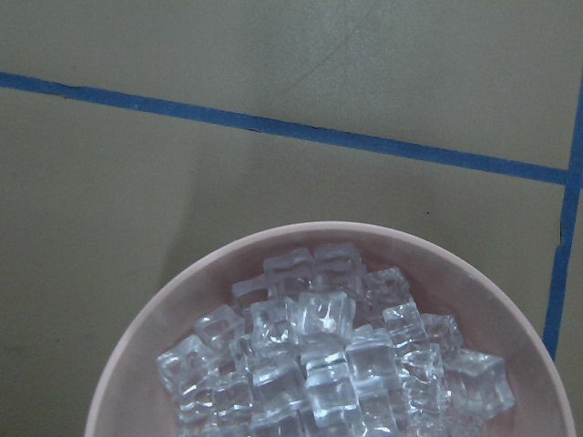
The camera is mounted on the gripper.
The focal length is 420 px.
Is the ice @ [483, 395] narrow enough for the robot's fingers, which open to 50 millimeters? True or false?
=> True
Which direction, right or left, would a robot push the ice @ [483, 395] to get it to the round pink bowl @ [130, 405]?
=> Left
